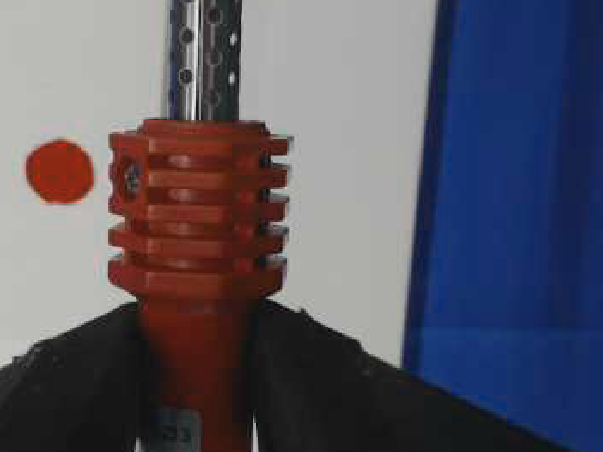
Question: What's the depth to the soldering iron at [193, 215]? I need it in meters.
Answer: Around 0.144 m.

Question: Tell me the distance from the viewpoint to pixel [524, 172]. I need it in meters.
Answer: Its depth is about 0.366 m.

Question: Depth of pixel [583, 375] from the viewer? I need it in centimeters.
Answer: Estimated at 39.5 cm.

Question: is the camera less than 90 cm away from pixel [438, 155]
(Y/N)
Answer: Y

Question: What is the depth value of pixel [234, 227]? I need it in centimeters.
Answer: Its depth is about 14.7 cm.

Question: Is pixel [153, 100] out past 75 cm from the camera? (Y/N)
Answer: N

